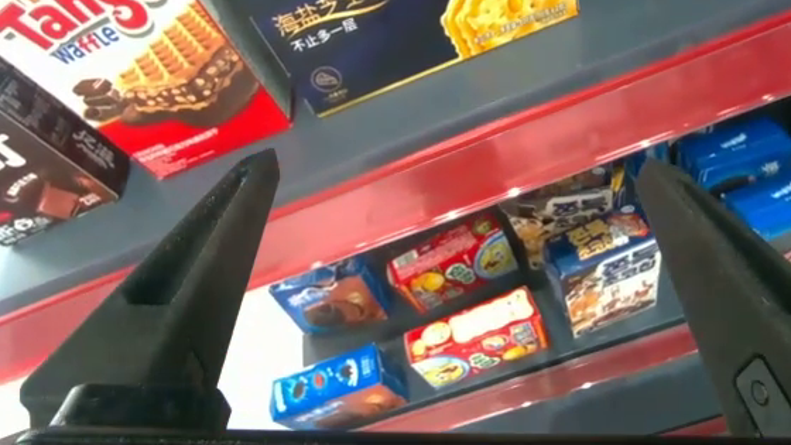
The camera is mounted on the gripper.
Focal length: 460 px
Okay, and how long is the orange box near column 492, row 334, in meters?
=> Approximately 0.150 m.
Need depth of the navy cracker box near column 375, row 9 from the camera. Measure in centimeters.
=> Its depth is about 22.8 cm.
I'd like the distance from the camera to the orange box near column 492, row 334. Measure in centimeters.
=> Roughly 49.2 cm.
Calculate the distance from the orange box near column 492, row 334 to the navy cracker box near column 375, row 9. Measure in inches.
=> Around 14.6 in, point to point.
